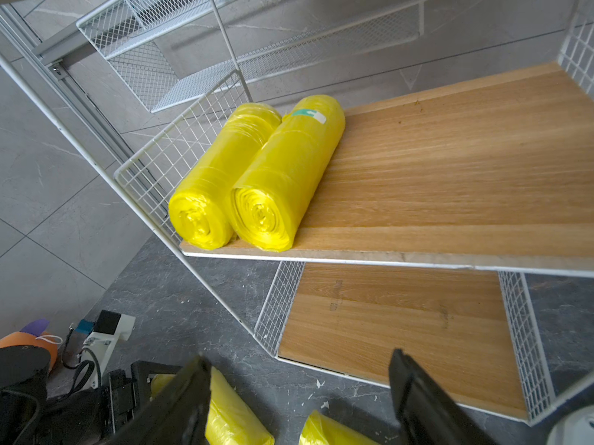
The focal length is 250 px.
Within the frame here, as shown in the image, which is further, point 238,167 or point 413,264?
point 238,167

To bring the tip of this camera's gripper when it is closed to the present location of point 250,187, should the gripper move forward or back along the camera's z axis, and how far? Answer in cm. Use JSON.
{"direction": "forward", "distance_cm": 5.0}

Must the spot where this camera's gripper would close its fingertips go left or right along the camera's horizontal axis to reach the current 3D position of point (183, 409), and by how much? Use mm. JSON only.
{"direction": "left", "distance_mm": 39}

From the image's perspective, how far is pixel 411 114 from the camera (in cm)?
22.4

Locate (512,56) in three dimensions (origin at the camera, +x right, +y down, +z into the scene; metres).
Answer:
(0.282, -0.202, 0.316)

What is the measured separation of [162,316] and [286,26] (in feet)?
1.759

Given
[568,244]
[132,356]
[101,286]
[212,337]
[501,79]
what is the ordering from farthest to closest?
[101,286]
[132,356]
[212,337]
[501,79]
[568,244]

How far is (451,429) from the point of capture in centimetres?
6.1

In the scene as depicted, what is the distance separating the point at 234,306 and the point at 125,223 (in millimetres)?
507

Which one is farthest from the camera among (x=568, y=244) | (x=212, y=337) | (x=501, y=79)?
(x=212, y=337)

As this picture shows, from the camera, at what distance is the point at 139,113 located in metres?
0.624

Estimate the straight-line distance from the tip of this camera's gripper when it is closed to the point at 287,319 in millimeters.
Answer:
324

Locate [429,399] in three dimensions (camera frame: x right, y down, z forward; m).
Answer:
(0.038, 0.048, 0.071)

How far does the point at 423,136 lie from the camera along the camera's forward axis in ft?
0.644

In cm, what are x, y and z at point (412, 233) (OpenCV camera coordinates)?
(6.5, 0.6, 13.9)

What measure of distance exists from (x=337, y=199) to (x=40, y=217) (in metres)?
0.743

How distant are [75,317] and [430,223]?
2.774 ft

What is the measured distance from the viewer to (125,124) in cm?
66.8

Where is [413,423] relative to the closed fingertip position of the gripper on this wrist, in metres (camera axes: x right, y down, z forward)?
(0.035, 0.011, -0.014)

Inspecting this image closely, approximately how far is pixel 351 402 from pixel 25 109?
2.756ft

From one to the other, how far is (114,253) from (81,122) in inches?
13.00

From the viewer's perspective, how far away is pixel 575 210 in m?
0.115

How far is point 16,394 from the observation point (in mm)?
223

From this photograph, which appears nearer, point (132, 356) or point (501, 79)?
point (501, 79)

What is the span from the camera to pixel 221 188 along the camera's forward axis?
172mm

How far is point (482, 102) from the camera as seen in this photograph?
198 mm

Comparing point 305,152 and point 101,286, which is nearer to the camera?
point 305,152
